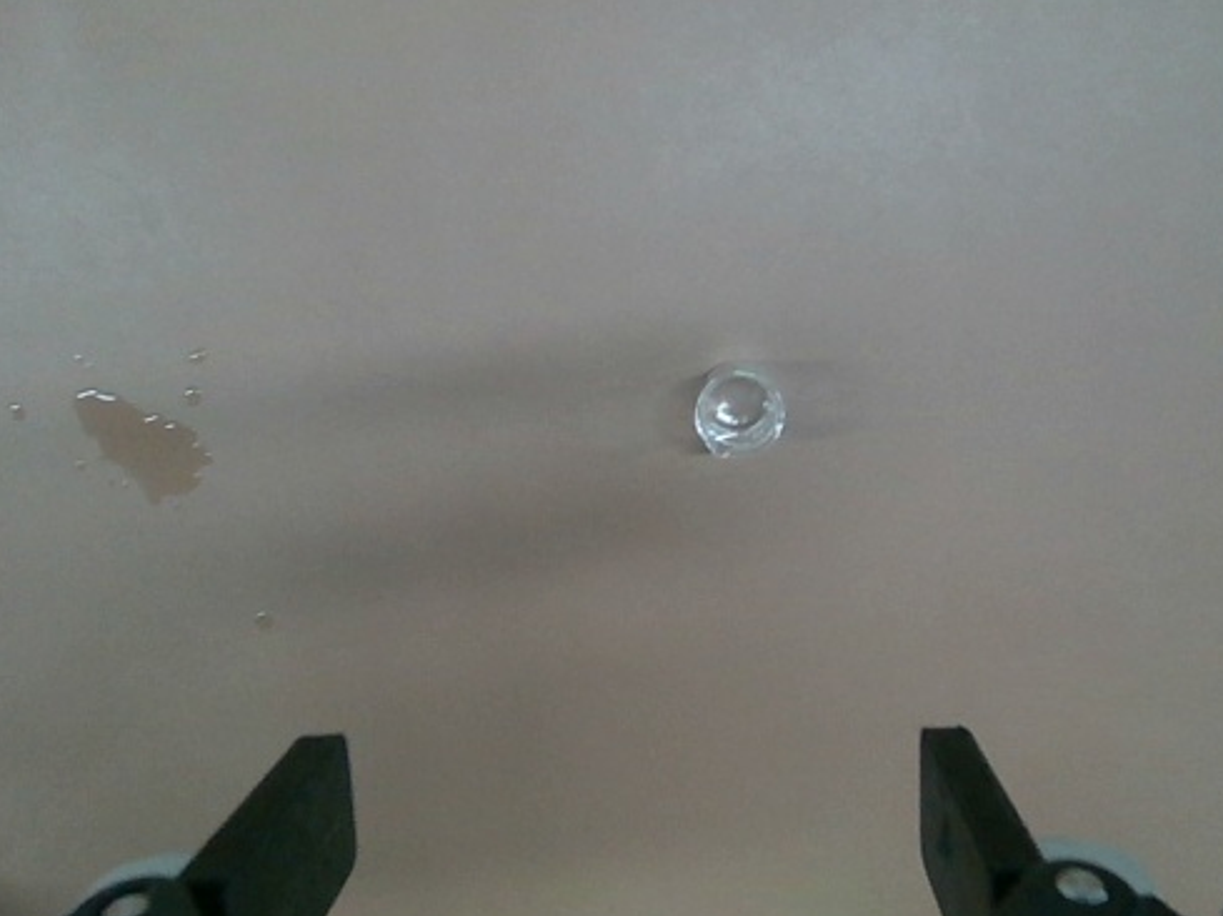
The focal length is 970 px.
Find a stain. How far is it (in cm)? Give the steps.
Position in the image: (156, 449)
Opposite edges: (90, 388), (194, 486)
Apparent size = sqrt((194 - 90)^2 + (486 - 388)^2) = 143 px
True size: about 8.9 cm
Distance = focal length * true size / apparent size = 970 * 8.9 / 143 = 60.4 cm
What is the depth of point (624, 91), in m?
0.573
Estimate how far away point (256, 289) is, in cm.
59.7
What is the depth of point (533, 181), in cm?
58.3
